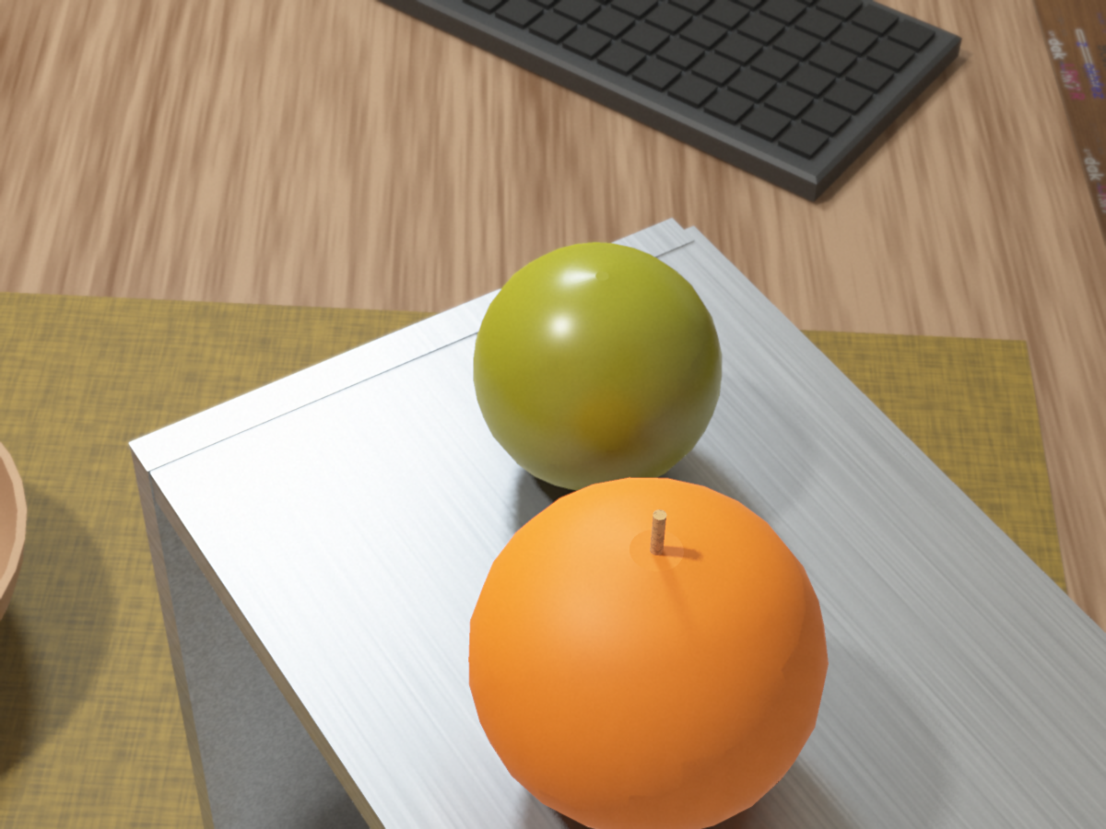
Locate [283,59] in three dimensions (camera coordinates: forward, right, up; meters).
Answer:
(0.926, -0.123, 0.163)

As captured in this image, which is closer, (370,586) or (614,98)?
(370,586)

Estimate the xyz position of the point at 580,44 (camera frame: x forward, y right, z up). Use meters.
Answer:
(0.910, 0.012, 0.166)

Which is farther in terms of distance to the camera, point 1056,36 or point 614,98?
point 1056,36

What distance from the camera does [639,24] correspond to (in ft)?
3.02

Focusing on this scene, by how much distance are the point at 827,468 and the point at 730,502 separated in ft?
0.29

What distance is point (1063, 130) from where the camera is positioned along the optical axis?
903 millimetres

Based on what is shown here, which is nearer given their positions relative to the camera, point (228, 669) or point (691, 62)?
point (228, 669)

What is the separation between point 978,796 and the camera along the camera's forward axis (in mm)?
418

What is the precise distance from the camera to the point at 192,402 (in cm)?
77.6

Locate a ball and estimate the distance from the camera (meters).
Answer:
(597, 366), 0.432 meters

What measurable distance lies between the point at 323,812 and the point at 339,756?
0.20m

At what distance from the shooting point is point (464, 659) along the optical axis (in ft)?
1.44

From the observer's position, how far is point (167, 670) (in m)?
0.69

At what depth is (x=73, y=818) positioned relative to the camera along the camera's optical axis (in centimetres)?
64.9

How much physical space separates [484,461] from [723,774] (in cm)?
12.8

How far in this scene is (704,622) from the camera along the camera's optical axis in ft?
1.21

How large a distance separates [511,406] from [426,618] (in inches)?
1.99
